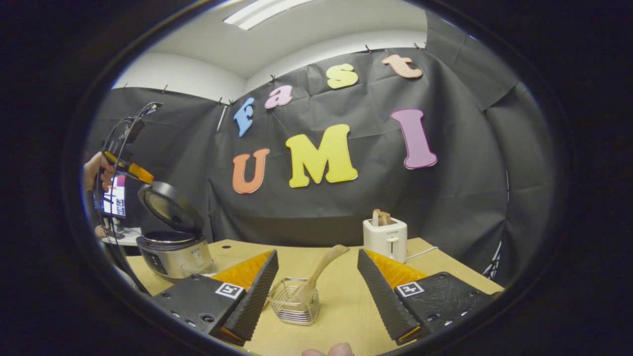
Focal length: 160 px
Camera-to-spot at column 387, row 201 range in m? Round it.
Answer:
0.65 m
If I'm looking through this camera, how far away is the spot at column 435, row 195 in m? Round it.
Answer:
0.56 m
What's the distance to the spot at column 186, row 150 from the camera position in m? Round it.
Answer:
0.90 m
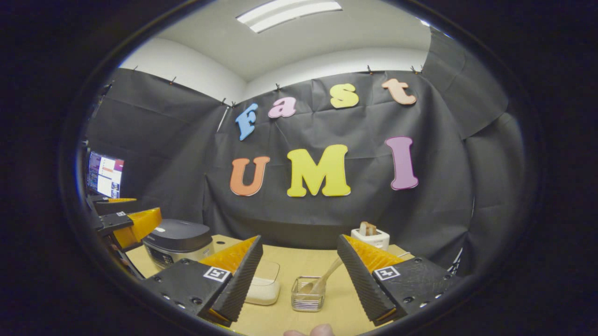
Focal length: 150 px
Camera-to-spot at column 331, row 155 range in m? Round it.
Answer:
0.82 m
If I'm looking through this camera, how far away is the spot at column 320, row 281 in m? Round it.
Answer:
0.27 m
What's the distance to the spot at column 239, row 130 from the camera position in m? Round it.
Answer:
1.15 m
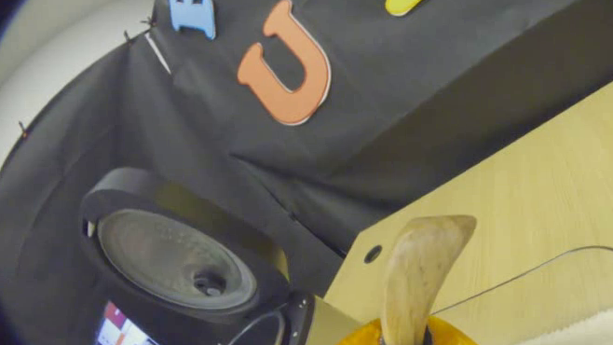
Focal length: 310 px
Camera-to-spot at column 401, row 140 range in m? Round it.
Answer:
0.64 m
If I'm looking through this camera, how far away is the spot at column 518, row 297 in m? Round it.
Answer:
0.23 m
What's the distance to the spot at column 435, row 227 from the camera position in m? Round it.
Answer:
0.10 m
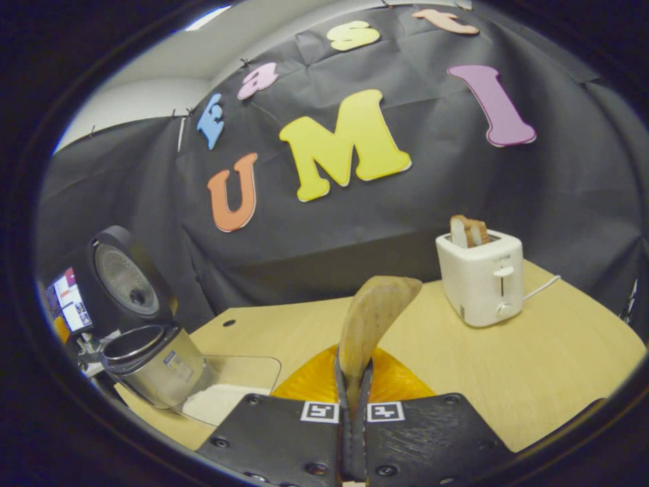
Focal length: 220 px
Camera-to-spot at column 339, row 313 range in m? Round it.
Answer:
0.60 m
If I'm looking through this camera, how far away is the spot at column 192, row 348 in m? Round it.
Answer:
0.33 m
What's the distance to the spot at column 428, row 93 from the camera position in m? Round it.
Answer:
0.40 m
